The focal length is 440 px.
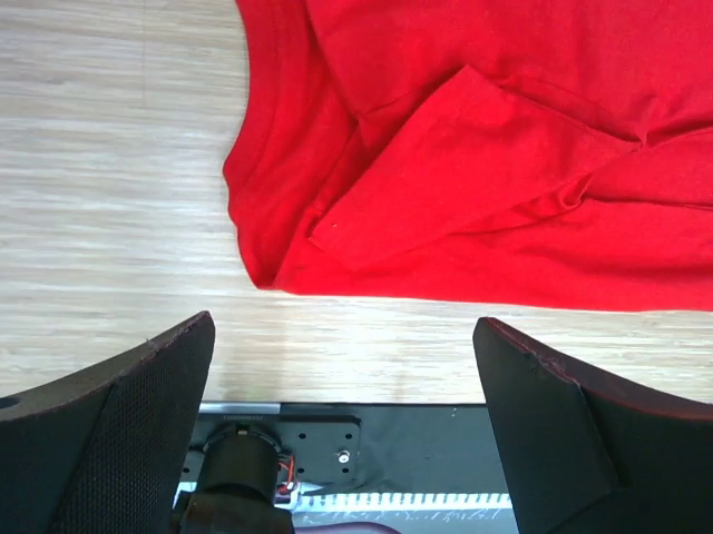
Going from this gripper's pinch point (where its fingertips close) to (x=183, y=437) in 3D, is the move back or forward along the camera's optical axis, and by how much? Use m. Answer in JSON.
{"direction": "back", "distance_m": 0.029}

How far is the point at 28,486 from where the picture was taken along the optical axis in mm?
63

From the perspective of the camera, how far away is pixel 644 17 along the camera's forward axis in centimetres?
27.8

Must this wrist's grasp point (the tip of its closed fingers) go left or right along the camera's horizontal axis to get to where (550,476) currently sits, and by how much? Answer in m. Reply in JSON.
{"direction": "right", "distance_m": 0.045}

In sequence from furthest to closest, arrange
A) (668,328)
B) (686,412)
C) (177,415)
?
(668,328), (177,415), (686,412)

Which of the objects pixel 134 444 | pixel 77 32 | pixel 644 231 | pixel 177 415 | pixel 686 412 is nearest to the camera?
pixel 686 412

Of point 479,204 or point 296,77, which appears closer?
point 296,77

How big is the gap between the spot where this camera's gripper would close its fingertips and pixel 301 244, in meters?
0.171

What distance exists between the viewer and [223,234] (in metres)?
0.314

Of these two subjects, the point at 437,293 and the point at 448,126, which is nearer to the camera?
the point at 448,126

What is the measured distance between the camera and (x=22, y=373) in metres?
0.344

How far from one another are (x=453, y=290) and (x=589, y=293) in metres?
0.114

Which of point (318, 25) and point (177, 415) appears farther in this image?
point (318, 25)

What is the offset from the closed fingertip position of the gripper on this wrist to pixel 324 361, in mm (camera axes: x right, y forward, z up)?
(-24, 212, -57)

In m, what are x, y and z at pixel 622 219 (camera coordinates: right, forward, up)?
(0.200, 0.328, 0.038)

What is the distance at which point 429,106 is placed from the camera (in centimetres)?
28.5

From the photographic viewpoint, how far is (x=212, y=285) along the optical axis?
1.076ft

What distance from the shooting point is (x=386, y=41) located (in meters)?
0.270

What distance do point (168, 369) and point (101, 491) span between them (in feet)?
0.110

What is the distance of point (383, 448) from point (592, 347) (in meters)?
0.206

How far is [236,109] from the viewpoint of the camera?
0.283 m

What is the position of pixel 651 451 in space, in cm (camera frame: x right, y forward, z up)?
(4.3, 6.3, -2.7)

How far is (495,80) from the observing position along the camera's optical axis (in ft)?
0.937

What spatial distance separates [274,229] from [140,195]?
0.094 m

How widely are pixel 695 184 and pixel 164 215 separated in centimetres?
39.0

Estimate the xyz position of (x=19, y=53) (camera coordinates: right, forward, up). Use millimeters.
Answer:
(-204, 261, 130)

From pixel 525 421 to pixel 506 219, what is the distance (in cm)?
23.7
